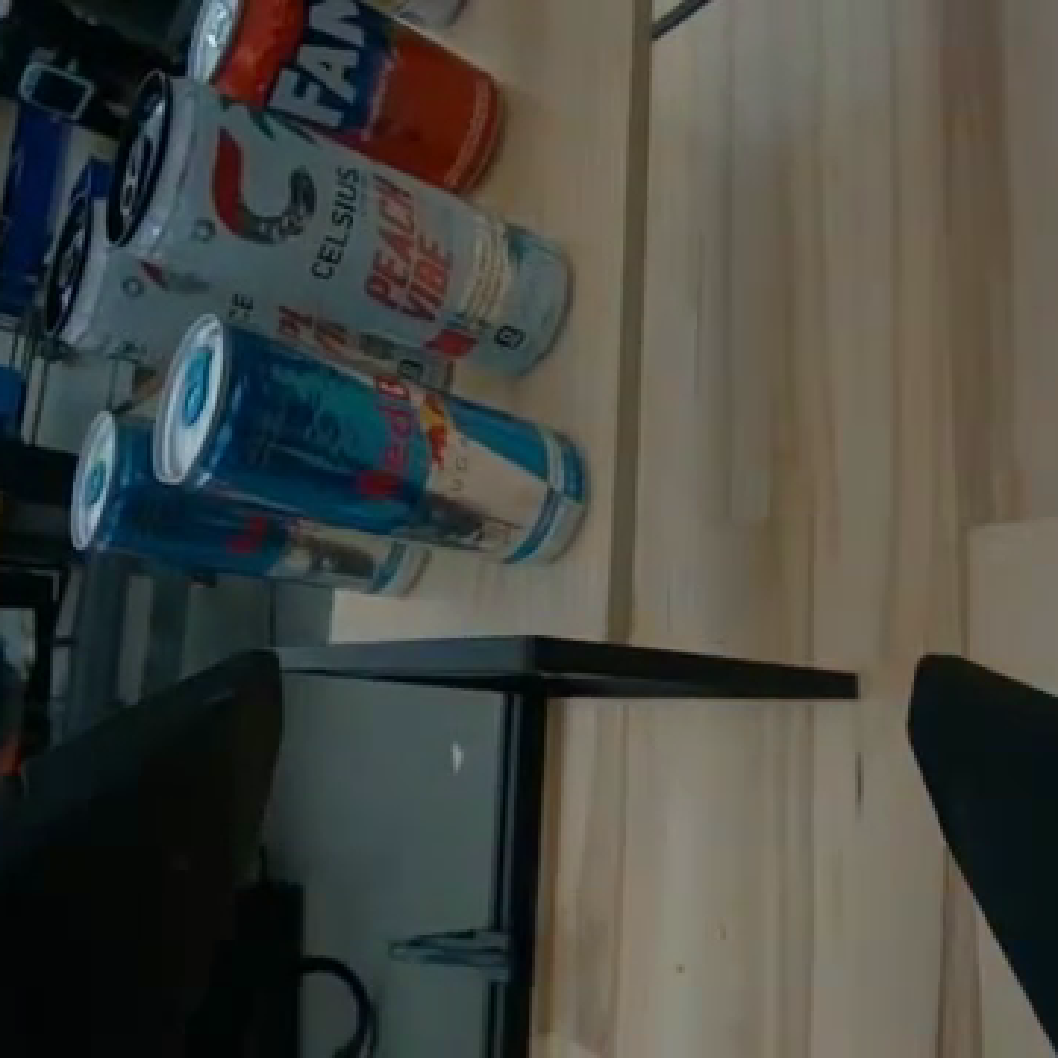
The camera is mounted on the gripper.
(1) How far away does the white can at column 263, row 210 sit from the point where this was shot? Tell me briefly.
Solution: 0.281 meters.
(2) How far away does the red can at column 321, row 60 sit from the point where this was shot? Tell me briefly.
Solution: 0.366 meters.
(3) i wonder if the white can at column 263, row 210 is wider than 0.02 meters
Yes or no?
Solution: Yes.
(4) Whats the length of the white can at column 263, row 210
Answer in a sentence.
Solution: I'd put the white can at column 263, row 210 at 0.157 meters.
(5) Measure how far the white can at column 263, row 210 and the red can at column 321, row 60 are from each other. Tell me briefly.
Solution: roughly 0.123 meters
